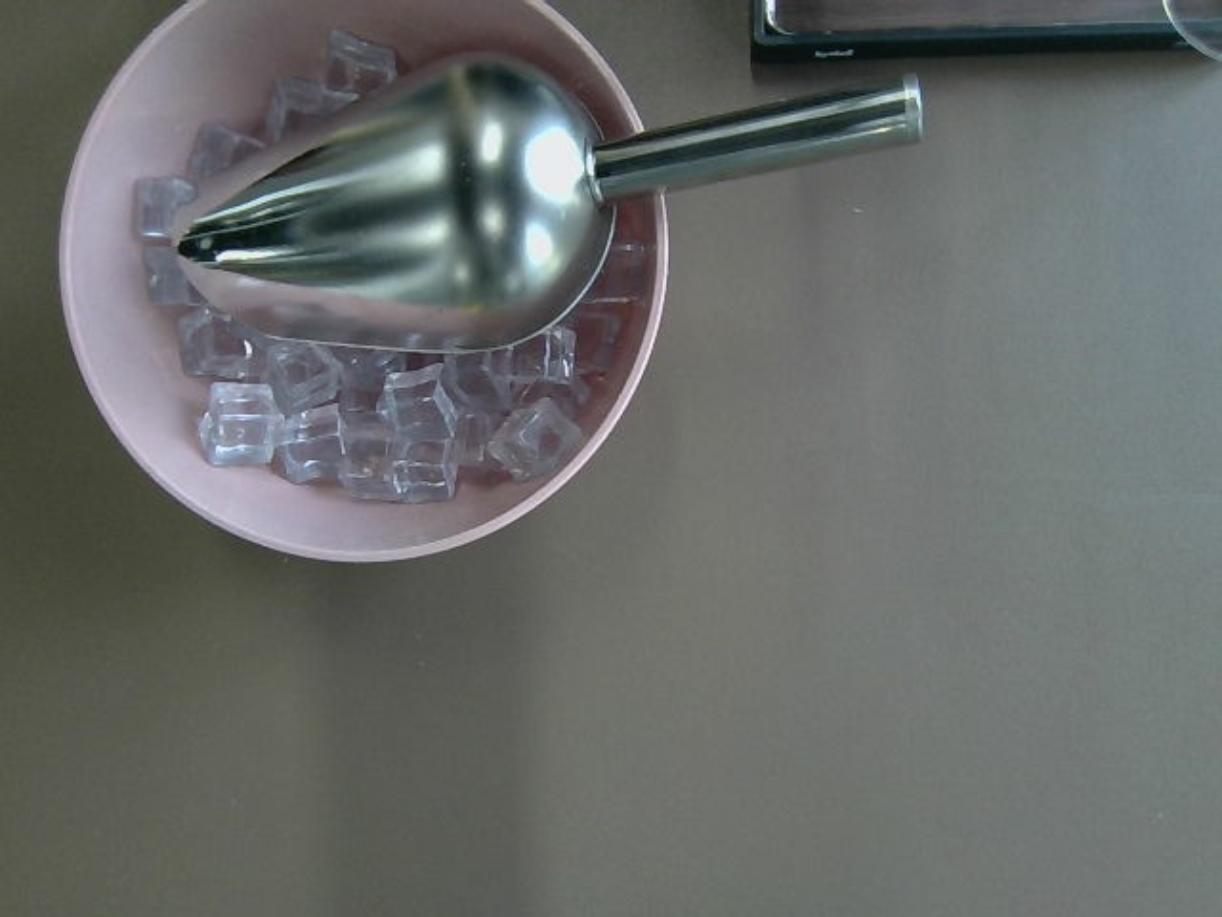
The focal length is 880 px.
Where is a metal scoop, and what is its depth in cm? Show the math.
Location: (440, 218)
Edges: (491, 58), (598, 269)
Span in the image = √((598 − 491)² + (269 − 58)²) = 237 px
Physical span ≈ 7.2 cm
Distance from the camera = focal length × physical span / span in the image = 880 × 7.2 / 237 = 26.7 cm
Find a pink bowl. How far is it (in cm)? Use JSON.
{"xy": [210, 62], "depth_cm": 30.8}
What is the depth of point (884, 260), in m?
0.38
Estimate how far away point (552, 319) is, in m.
0.29
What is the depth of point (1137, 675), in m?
0.37
